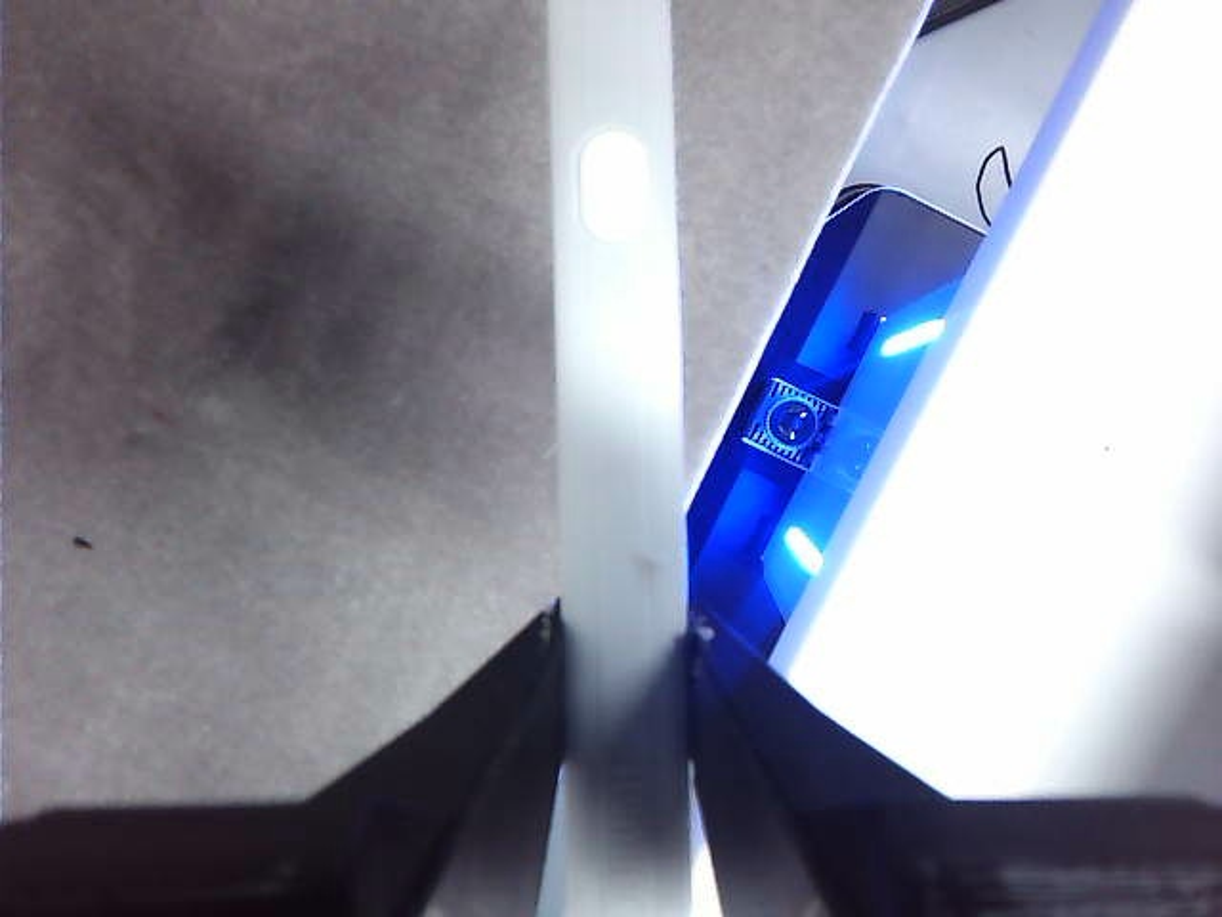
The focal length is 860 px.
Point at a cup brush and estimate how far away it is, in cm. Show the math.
Location: (615, 480)
Endpoints: (558, 459), (682, 457)
Size in pixels = √((682 − 558)² + (459 − 457)²) = 124 px
Real size ≈ 1.7 cm
Distance from the camera = focal length × real size / size in pixels = 860 × 1.7 / 124 = 11.8 cm
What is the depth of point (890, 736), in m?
0.266
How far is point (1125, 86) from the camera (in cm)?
24.8
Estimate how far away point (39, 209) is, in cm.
24.1
